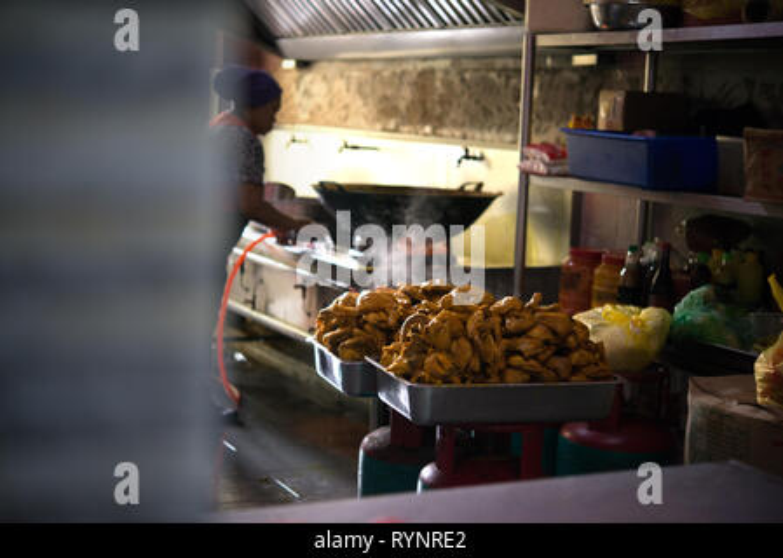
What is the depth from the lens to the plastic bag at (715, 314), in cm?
304.3
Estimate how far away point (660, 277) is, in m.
3.368
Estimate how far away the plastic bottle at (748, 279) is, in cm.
326.2
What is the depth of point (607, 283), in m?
3.596
